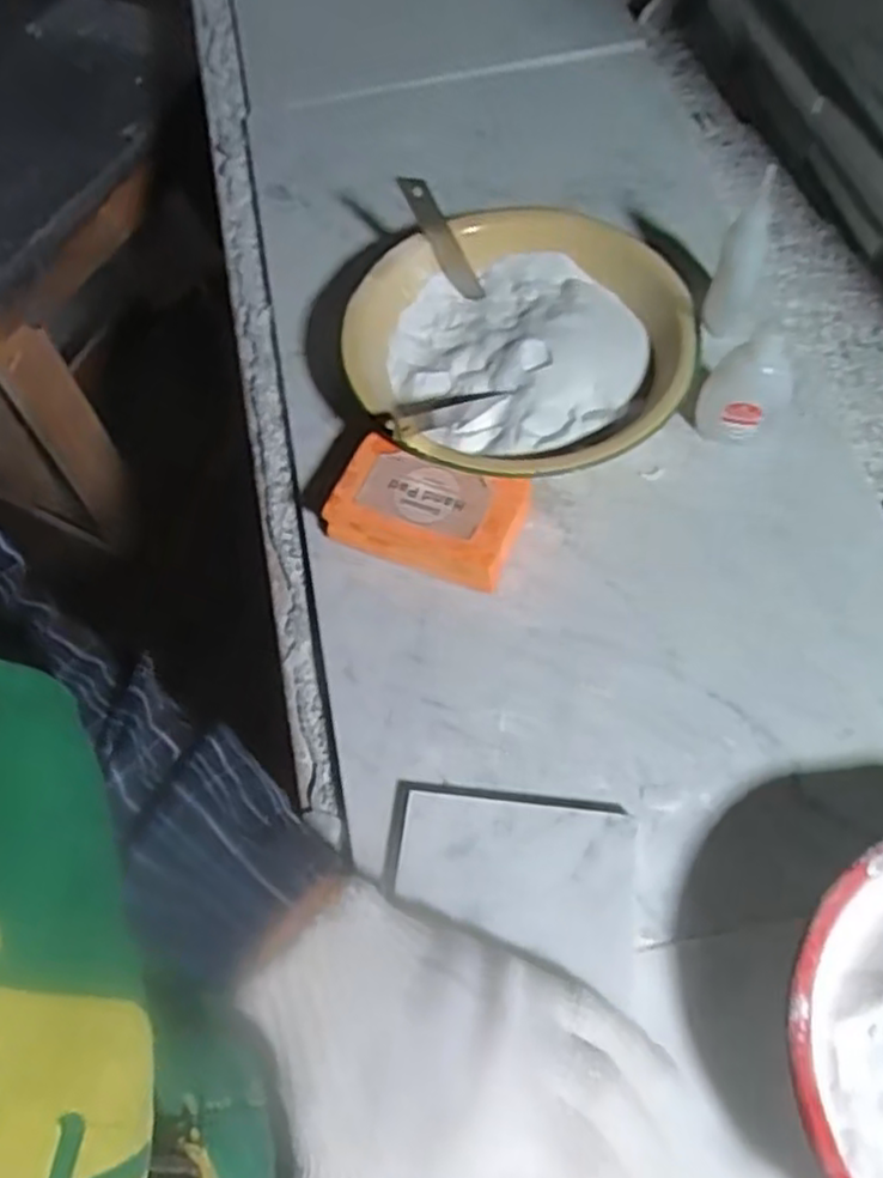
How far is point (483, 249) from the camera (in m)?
0.462
